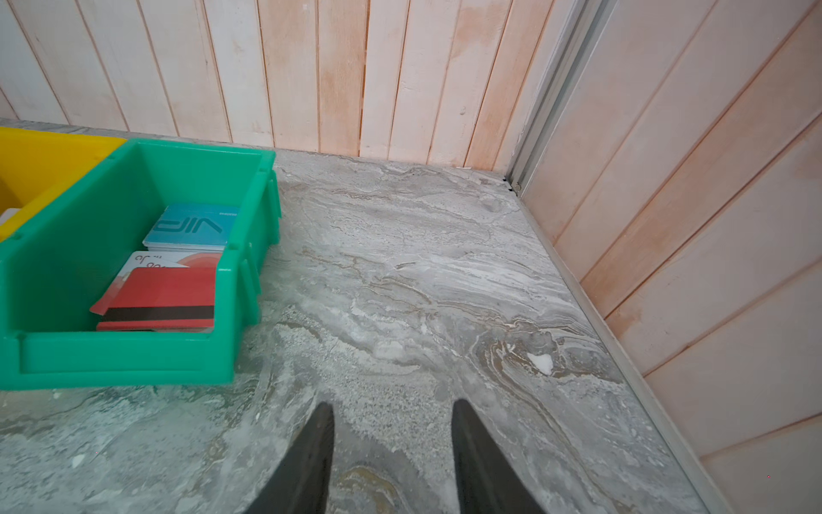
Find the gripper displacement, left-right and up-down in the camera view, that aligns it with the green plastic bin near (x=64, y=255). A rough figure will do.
0.20 m left, 0.01 m up
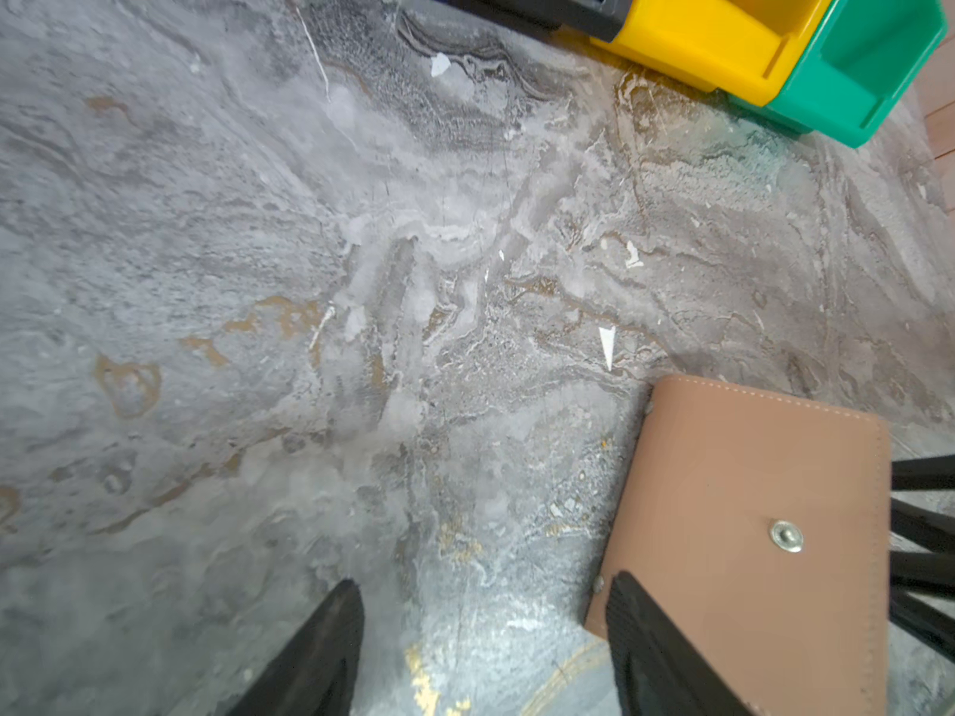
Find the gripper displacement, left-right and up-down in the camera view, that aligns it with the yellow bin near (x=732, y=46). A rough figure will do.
0.13 m right, 0.13 m up
